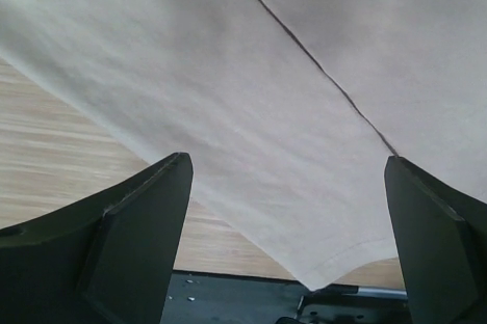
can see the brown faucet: false
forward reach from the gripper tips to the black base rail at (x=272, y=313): 1 cm
